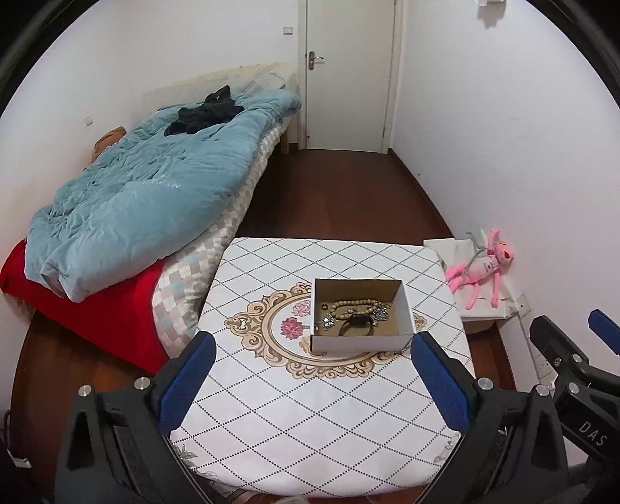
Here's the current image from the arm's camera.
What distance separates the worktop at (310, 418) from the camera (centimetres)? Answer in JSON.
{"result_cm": 32.1}
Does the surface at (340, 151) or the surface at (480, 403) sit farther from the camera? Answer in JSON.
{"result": "surface at (340, 151)"}
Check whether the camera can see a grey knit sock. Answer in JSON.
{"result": false}
